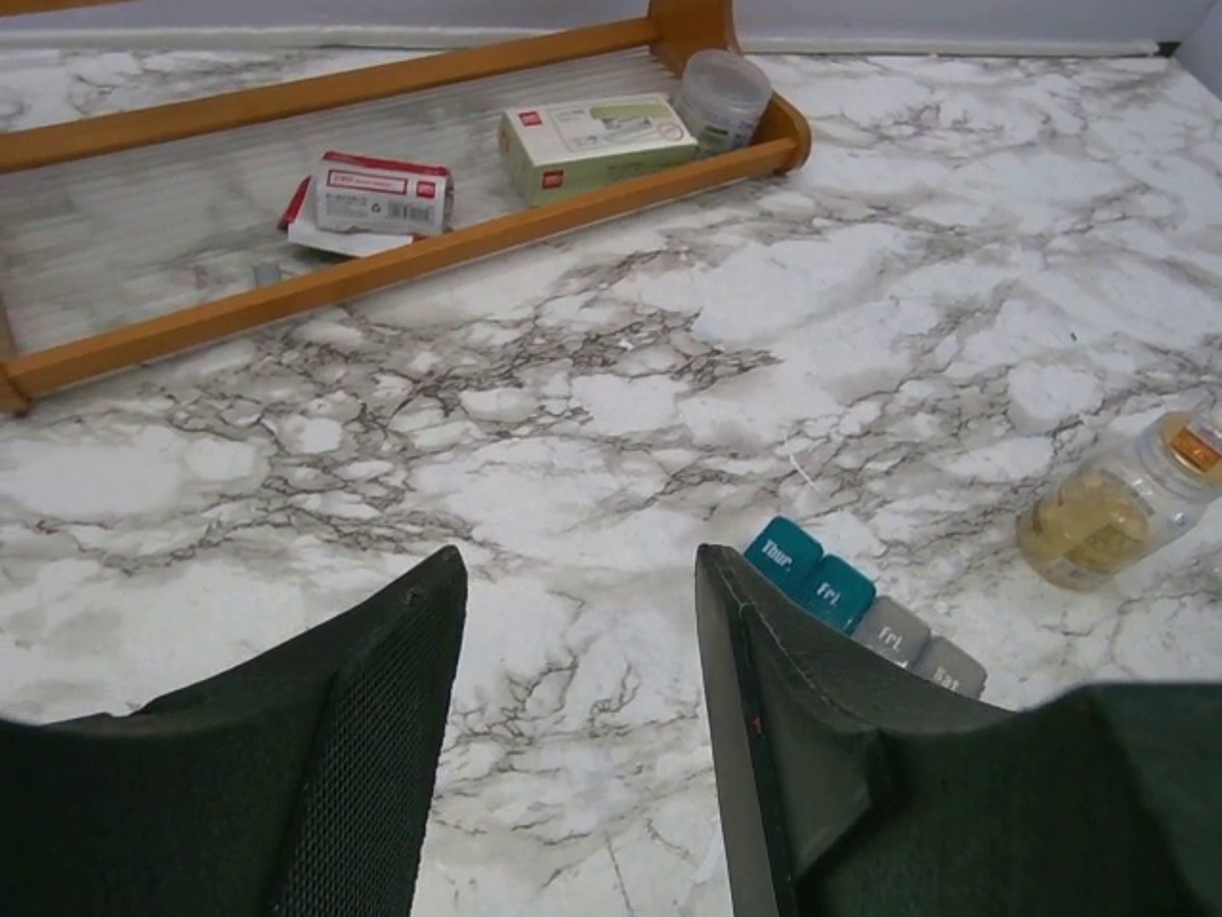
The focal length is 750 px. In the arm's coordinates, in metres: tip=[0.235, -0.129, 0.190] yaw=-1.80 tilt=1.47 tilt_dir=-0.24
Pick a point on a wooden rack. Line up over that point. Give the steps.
Wooden rack: at (270, 304)
Where the gripper would land: (544, 768)
Error right in the image ≈ -0.148 m
Error up in the image ≈ 0.212 m
Image right, in the arm's axes = (cos(yaw), sin(yaw)) = (cos(-1.80), sin(-1.80)) = (-0.227, -0.974)
Image up, in the arm's axes = (-sin(yaw), cos(yaw)) = (0.974, -0.227)
Move = error right × image right + error up × image up = -0.148 × (-0.227, -0.974) + 0.212 × (0.974, -0.227) = (0.240, 0.096) m
New position = tip + move = (0.235, -0.129) + (0.240, 0.096) = (0.475, -0.033) m
Length of the move = √(0.240² + 0.096²) = 0.258 m
Lined up before moving (within 0.02 m)? 0.258 ≥ 0.02, so no
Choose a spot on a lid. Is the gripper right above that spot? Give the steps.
Lid: at (718, 75)
Where the gripper would land: (544, 768)
Error right in the image ≈ 0.093 m
Error up in the image ≈ 0.422 m
Image right, in the arm's axes = (cos(yaw), sin(yaw)) = (cos(-1.80), sin(-1.80)) = (-0.227, -0.974)
Image up, in the arm's axes = (-sin(yaw), cos(yaw)) = (0.974, -0.227)
Move = error right × image right + error up × image up = 0.093 × (-0.227, -0.974) + 0.422 × (0.974, -0.227) = (0.390, -0.186) m
New position = tip + move = (0.235, -0.129) + (0.390, -0.186) = (0.625, -0.315) m
Length of the move = √(0.390² + (-0.186)²) = 0.432 m
Lined up (within 0.02 m)? 0.432 ≥ 0.02, so no
